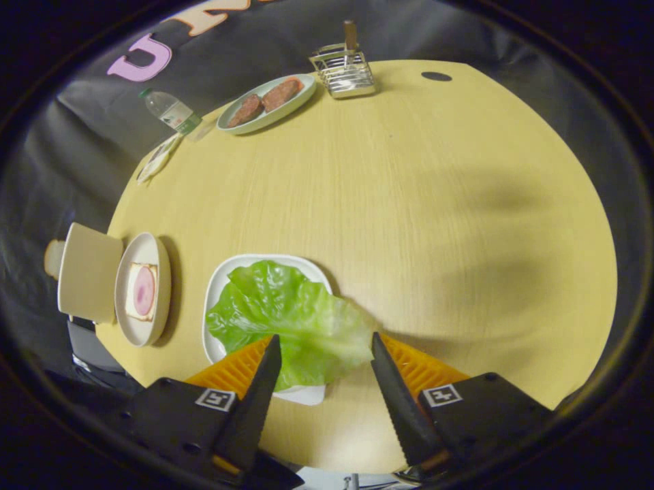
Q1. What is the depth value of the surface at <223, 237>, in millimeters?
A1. 251 millimeters

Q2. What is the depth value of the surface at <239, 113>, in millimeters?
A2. 346 millimeters

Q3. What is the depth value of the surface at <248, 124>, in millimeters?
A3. 295 millimeters

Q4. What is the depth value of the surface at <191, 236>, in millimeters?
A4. 275 millimeters

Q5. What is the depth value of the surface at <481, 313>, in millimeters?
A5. 140 millimeters

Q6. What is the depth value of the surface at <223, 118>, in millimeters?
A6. 353 millimeters

